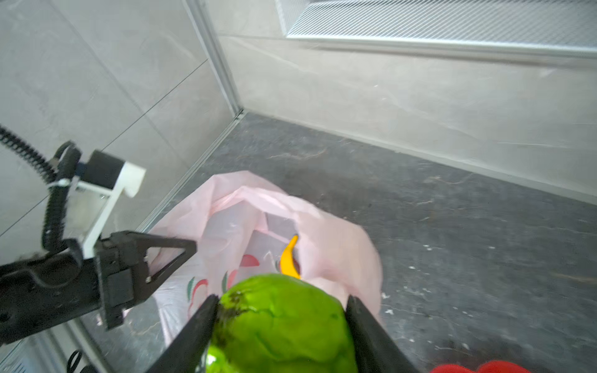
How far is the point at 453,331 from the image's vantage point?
0.343 meters

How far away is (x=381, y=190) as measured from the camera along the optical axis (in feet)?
1.649

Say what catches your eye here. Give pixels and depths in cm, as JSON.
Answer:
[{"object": "green ball", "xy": [284, 333], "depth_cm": 7.3}]

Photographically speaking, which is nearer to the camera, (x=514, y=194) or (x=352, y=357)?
(x=352, y=357)

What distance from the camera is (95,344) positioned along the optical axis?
1.452 ft

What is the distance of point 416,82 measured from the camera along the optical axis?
17.38 inches

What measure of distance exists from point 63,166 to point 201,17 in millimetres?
599

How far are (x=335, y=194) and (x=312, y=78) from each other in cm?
30.3

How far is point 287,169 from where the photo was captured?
1.954ft

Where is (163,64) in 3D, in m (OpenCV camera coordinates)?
(-0.332, -0.310, 0.569)

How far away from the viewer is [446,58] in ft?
1.276

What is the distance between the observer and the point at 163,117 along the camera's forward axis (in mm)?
614

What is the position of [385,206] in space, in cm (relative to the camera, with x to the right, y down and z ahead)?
(23.0, 4.5, 47.8)

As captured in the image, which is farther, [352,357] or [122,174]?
[122,174]

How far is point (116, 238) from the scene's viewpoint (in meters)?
0.216

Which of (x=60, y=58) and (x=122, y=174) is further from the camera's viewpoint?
(x=60, y=58)

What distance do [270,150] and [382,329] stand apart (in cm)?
60.2

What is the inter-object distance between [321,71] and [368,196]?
32.1 centimetres
